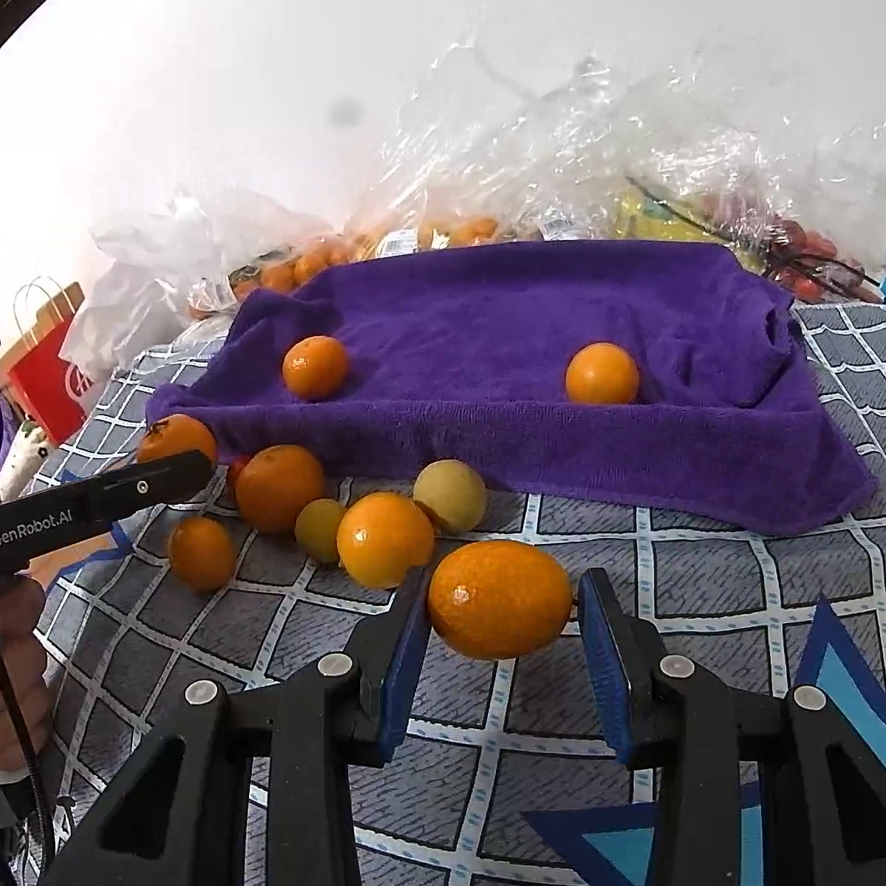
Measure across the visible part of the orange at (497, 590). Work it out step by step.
True size: about 3.0 cm
Endpoints: (491, 541), (507, 658)
Size in pixels = sqrt((507 - 491)^2 + (658 - 541)^2) = 118 px
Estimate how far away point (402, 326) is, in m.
0.31
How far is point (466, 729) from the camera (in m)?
0.12
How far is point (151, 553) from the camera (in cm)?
18.0
